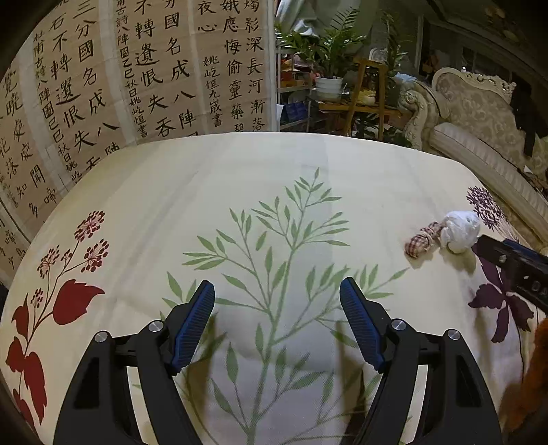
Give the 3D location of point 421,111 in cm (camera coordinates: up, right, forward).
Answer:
(82.0, 99.9, 102.3)

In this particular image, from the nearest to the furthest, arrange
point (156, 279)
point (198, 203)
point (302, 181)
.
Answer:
point (156, 279) → point (198, 203) → point (302, 181)

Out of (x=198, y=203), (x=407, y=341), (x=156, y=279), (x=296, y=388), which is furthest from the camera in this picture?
(x=198, y=203)

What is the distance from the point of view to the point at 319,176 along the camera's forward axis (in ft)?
0.741

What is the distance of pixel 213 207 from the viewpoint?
19.5 cm

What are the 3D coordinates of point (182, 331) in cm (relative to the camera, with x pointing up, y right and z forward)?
(-4.1, -3.9, 7.3)

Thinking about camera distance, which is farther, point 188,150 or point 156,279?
point 188,150

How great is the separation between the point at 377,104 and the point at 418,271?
1161 millimetres

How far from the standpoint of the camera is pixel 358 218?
0.182 metres

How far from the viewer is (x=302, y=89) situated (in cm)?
106.4

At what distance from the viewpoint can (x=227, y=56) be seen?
1.886 ft

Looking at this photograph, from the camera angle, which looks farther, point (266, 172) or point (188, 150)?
point (188, 150)

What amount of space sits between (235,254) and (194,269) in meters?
0.034

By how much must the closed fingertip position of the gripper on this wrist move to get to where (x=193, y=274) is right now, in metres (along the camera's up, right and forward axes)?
(0.002, -0.061, 0.015)

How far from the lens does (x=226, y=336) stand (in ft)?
0.378

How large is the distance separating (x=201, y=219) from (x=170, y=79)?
0.673 metres

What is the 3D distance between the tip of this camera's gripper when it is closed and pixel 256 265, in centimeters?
2.7

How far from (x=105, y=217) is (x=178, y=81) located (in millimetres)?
622

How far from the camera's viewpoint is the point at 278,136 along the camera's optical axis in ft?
0.994

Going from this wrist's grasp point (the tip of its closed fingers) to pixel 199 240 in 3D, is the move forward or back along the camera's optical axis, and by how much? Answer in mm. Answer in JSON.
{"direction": "forward", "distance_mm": 37}

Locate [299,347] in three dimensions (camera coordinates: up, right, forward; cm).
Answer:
(-7.0, 1.4, 11.1)

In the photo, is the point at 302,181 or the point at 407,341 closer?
the point at 407,341

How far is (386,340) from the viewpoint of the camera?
6.7 cm

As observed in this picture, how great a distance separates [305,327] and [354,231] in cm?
9.3

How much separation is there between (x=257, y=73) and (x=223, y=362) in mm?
936

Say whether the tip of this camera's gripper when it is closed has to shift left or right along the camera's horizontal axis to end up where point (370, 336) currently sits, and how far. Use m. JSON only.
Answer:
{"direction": "right", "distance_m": 0.039}

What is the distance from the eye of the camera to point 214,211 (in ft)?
0.627
